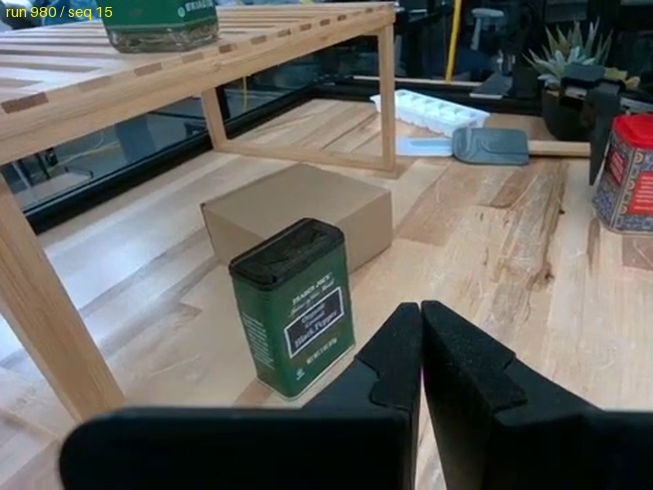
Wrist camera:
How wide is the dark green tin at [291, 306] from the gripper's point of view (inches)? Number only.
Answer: 2.5
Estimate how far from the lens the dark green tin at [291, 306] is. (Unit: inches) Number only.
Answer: 9.0
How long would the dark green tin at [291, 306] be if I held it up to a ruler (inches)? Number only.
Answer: 3.7
